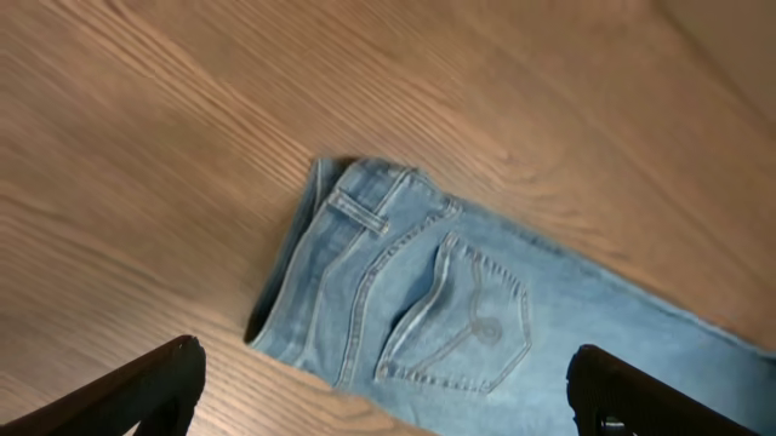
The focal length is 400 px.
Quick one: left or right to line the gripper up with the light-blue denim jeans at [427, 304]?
Right.
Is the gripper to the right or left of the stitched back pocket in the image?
Left.
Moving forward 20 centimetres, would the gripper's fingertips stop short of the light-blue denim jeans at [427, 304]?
Yep.
